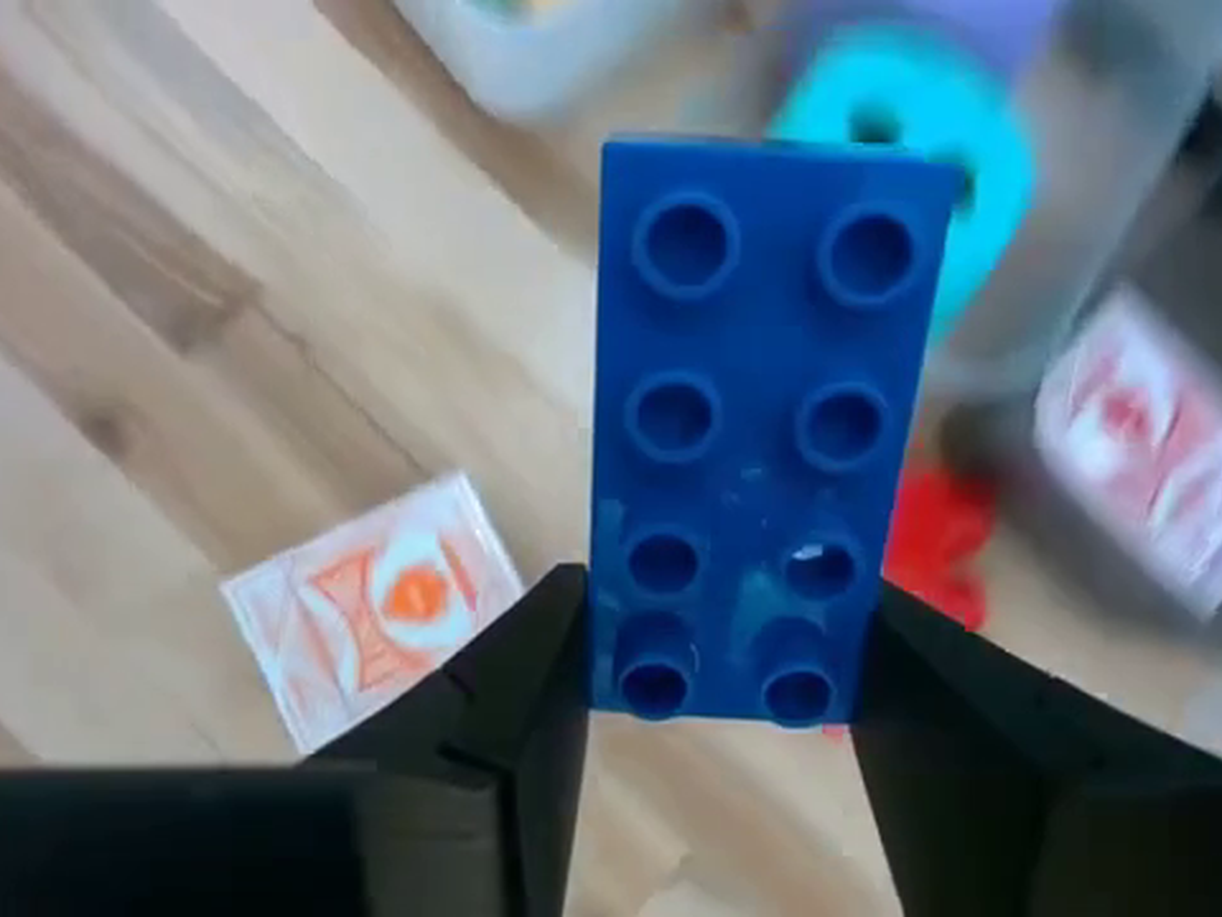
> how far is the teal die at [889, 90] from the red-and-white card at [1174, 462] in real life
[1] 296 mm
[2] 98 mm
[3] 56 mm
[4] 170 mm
[4] 170 mm
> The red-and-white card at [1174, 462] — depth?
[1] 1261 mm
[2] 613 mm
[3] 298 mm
[3] 298 mm
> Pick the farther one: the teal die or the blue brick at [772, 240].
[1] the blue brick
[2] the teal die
[2] the teal die
